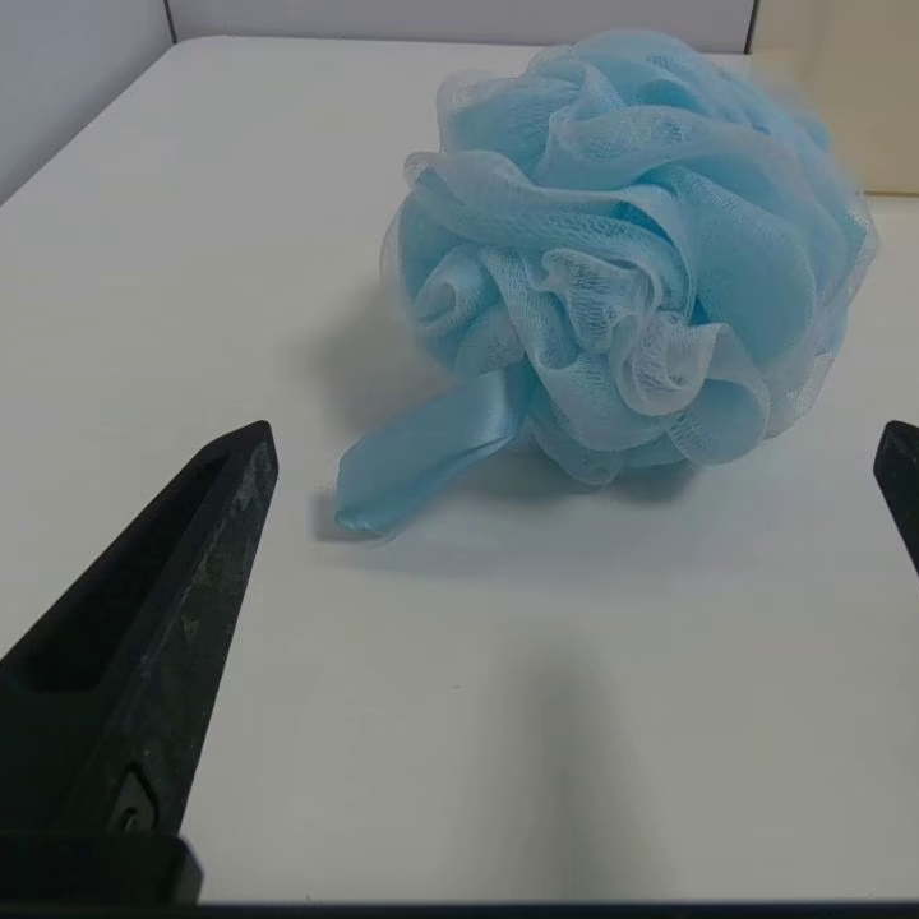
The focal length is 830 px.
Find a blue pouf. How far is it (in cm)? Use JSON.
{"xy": [629, 250], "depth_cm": 18.5}
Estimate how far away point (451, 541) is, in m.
0.233
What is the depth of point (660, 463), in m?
0.232
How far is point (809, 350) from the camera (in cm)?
20.4
